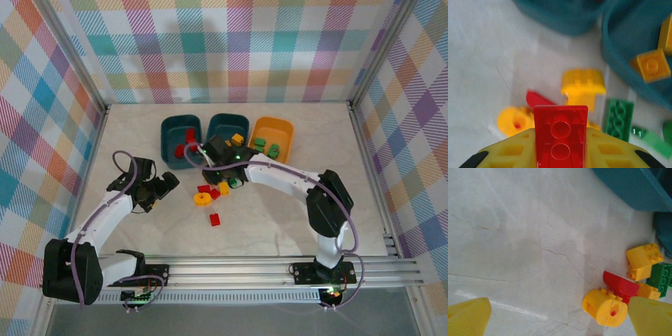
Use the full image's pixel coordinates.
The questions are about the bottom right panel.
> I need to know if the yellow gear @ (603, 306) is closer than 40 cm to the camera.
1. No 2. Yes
2
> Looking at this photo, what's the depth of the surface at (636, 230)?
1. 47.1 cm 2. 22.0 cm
2
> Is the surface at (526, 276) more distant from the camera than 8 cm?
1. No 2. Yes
2
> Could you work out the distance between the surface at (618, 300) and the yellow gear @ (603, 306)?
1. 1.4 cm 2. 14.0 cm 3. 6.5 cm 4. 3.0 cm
4
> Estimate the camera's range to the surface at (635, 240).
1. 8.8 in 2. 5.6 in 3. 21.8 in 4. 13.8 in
1
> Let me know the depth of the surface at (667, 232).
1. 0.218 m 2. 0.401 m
1
